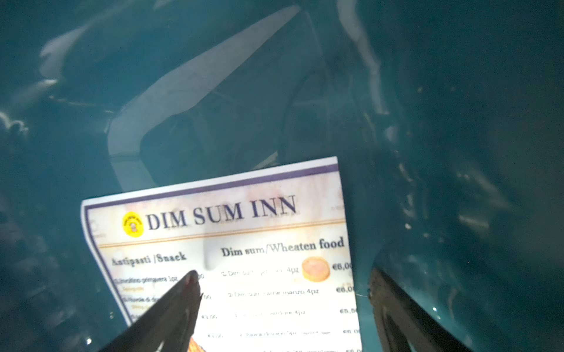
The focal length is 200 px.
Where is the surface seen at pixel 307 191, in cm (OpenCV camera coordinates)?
(1.1, 0.9, 9.1)

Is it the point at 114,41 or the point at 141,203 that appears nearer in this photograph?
the point at 114,41

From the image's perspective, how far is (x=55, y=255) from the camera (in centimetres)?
12.1

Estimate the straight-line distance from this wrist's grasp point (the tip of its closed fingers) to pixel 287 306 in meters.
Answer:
0.02

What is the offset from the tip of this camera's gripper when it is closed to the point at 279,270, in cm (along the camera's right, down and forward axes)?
(-0.3, -0.3, 0.6)

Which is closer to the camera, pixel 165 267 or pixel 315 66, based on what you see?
pixel 315 66

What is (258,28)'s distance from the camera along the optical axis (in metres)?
0.08

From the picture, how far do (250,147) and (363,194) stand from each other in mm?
55

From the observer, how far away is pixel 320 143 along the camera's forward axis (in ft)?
0.28

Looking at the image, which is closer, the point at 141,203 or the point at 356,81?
the point at 356,81

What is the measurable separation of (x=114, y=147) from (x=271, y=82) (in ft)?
0.27

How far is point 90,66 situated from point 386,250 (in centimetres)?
15.4

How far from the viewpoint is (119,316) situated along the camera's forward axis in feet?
0.41

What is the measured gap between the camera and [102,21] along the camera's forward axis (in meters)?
0.08

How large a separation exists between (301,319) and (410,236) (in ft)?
0.22

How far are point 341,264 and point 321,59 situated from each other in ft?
0.28

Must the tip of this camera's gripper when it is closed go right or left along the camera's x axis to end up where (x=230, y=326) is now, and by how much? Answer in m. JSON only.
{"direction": "left", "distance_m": 0.031}

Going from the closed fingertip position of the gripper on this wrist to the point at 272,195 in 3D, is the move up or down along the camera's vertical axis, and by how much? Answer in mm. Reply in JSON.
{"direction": "up", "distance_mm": 40}

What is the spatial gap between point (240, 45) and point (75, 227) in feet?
0.43

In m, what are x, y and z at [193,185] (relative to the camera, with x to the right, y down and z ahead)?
(-0.045, 0.006, 0.097)

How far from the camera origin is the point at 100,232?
111mm

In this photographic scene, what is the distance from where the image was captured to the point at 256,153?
0.296 feet

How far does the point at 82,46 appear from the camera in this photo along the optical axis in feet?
0.28

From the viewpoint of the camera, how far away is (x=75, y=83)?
0.09 m

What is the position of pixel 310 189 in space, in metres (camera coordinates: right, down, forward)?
(0.013, 0.008, 0.090)
